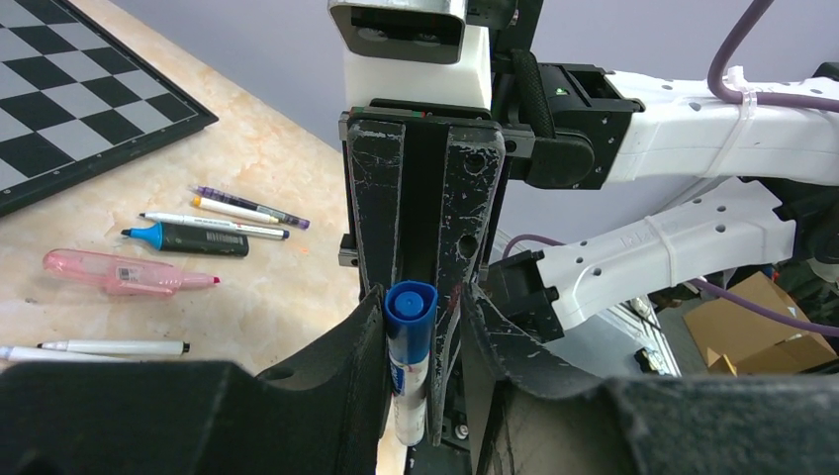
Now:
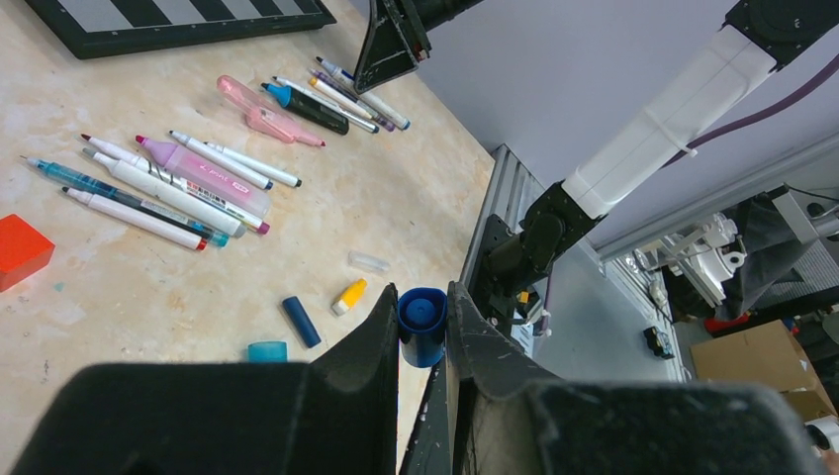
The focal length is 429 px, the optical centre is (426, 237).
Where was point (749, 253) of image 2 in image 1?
hidden
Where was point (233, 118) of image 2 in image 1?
[84, 291]
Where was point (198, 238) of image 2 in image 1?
out of view
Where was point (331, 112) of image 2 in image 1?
[223, 235]
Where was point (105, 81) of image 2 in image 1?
out of view
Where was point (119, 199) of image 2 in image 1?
out of view
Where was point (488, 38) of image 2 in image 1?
hidden
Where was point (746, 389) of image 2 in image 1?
on the gripper
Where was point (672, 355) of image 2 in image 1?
[669, 373]
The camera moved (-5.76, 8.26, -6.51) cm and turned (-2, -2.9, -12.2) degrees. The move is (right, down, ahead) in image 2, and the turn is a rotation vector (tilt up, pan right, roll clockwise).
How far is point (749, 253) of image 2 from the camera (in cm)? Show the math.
Same point in image 1: hidden, so can't triangulate
Depth by eye ≈ 137.3 cm
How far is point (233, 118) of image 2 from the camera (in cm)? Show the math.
Same point in image 1: (84, 291)
Lens distortion: small
With the camera's turn undone = (84, 291) rotated by (2, 2.9, 12.2) degrees = (116, 206)
Parallax in x = 116 − 233 = -117 px
Pixels from centre = 116 − 426 = -310 px
Depth = (focal length × move right − pixels from centre × move ahead) / parallax = (429 × (-5.76) − (-310) × (-6.51)) / (-117) = (-2471.04 − 2018.1) / (-117) = -4489.14 / (-117) = 38.4 cm
